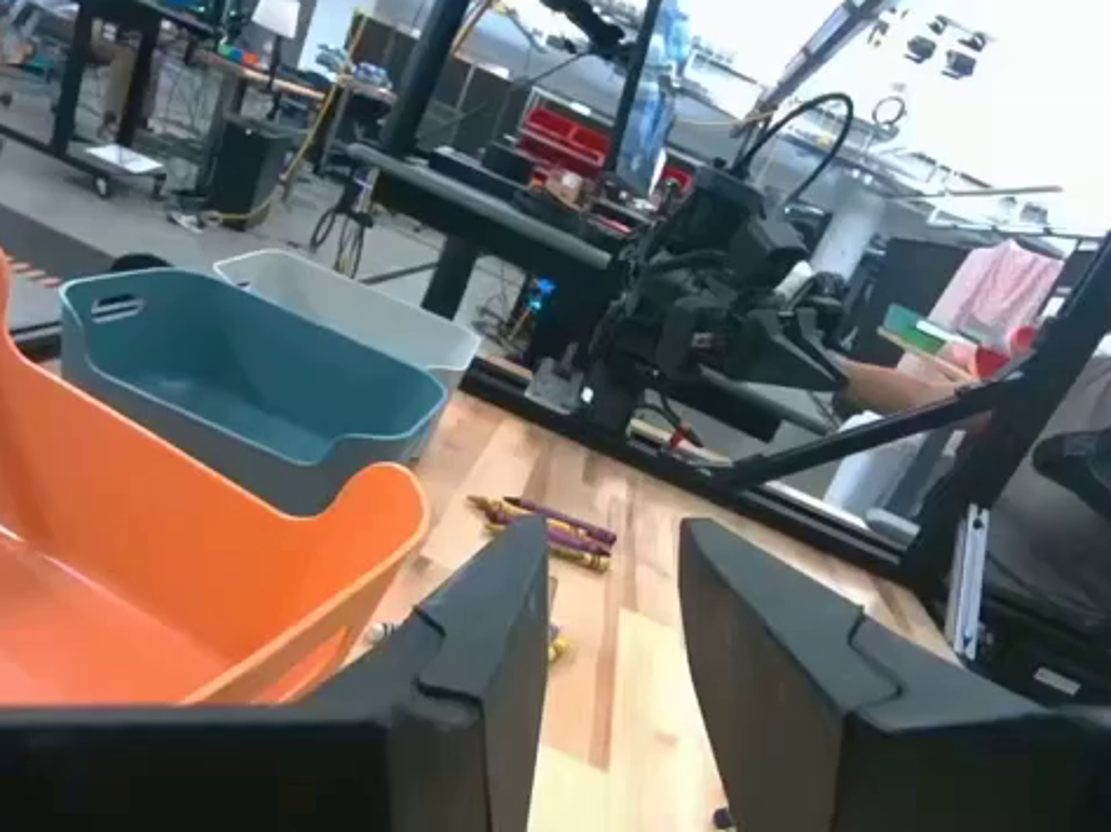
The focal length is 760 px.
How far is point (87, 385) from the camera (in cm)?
39.8
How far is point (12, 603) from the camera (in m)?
0.297
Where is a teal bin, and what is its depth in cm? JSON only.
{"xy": [268, 394], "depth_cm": 52.6}
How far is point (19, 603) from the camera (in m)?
0.298
